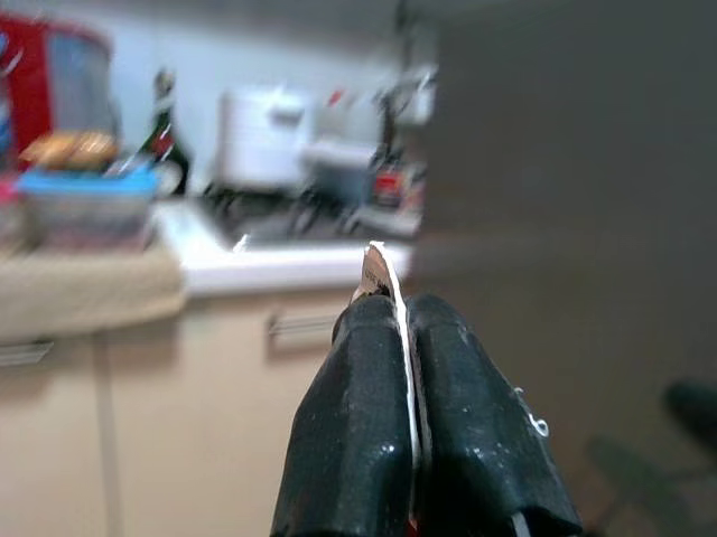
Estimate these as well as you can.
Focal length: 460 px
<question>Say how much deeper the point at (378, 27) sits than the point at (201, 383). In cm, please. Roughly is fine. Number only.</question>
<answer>50</answer>
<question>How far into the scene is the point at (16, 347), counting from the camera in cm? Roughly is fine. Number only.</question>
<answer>43</answer>
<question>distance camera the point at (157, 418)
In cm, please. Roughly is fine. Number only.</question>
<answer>53</answer>
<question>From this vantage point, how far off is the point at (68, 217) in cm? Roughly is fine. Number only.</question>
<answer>45</answer>
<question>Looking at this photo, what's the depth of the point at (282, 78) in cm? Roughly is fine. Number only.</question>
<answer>98</answer>
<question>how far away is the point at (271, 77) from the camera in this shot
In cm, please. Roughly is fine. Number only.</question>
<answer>97</answer>
